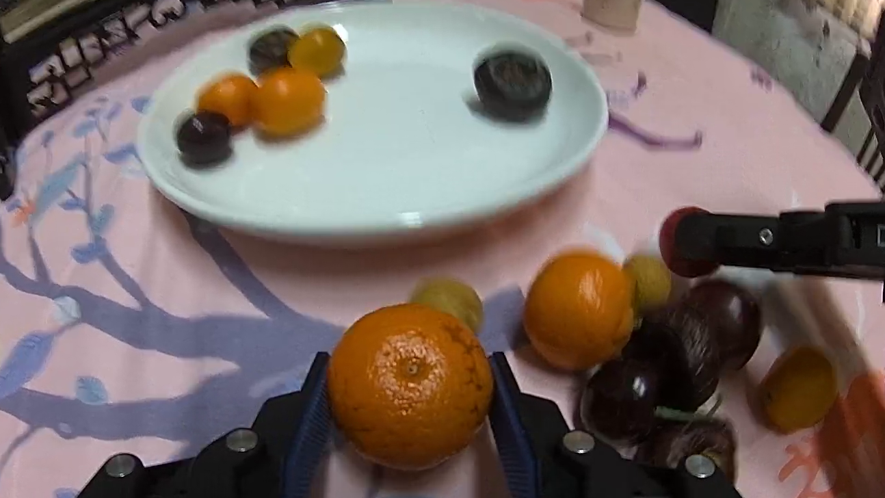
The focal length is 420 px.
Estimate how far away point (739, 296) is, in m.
0.120
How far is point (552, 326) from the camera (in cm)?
12.1
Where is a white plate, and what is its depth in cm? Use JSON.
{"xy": [402, 154], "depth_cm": 20.5}
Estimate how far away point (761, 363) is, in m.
0.135
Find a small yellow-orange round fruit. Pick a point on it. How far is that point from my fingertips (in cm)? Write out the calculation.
Where the fingertips would meet: at (406, 363), depth: about 13.1 cm
Small yellow-orange round fruit: at (410, 374), depth: about 9.7 cm
Forward = object depth - fingertip depth = 9.7 - 13.1 = -3.4 cm
Right of the fingertips: about 0.1 cm
Down from the fingertips: about -0.6 cm
Straight-line distance = sqrt(forward^2 + right^2 + down^2) = sqrt((-3.4)^2 + 0.1^2 + (-0.6)^2) = 3.5 cm
